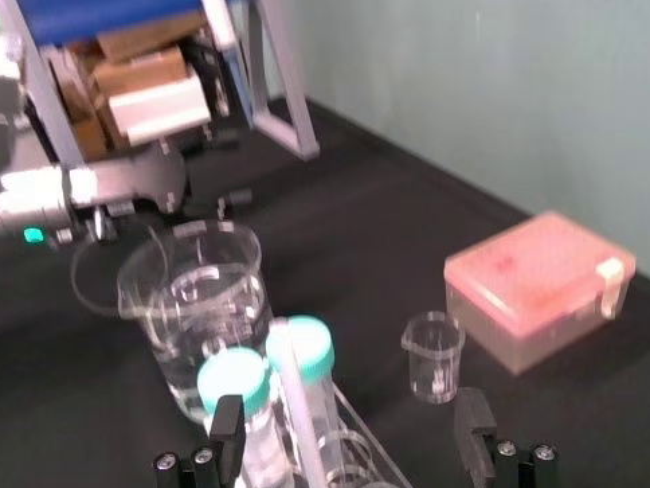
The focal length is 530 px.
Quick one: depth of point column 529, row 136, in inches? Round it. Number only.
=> 34
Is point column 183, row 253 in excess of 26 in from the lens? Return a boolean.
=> False
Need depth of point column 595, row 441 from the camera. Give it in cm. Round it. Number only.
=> 34
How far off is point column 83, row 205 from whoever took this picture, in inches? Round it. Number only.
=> 17
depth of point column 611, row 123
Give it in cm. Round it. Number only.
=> 73
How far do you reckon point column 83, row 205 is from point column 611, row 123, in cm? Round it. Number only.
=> 68
